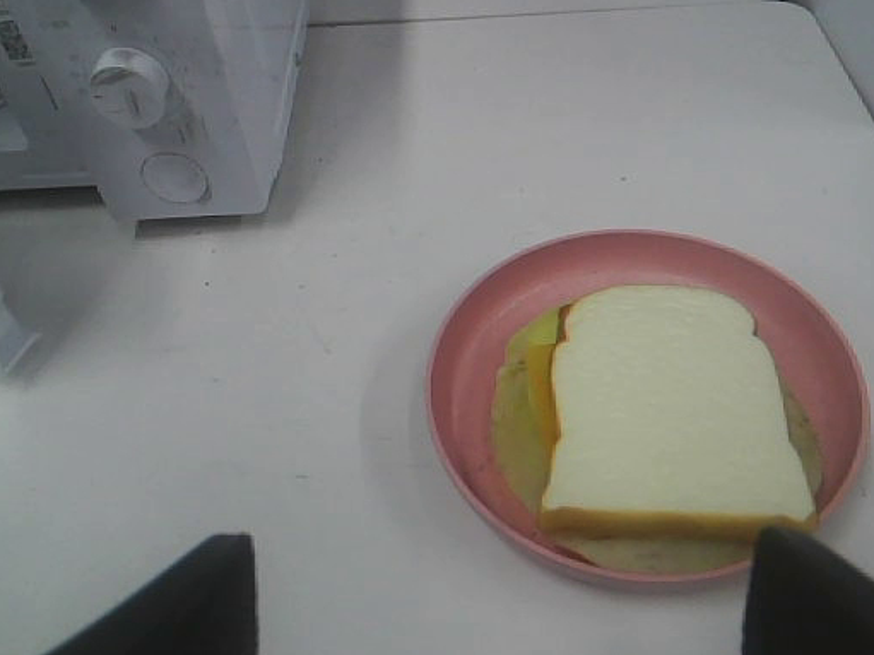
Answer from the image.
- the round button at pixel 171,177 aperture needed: 3.6cm.
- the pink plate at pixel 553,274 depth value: 47.4cm.
